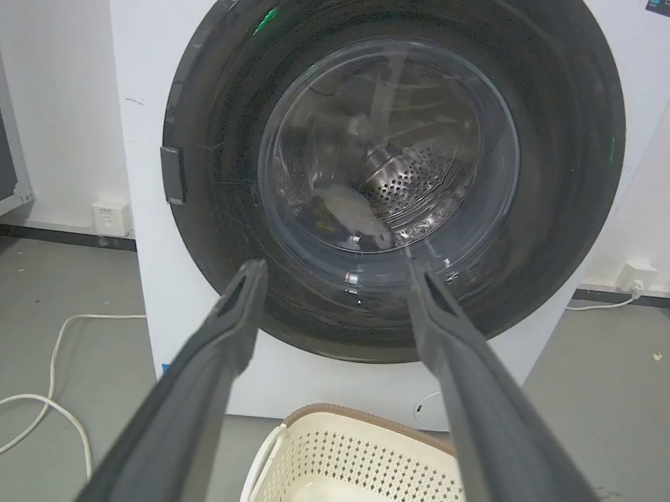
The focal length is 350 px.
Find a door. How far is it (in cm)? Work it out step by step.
Pixel: (570, 141)
Opposite edges: (178, 182), (618, 182)
Apparent span = 618 - 178 = 440 px
True span ~ 47.2 cm
Depth = focal length * true span / apparent span = 350 * 47.2 / 440 = 37.5 cm
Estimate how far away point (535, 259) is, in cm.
41.7
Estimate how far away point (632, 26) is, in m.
0.336
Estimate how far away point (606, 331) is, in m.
1.024
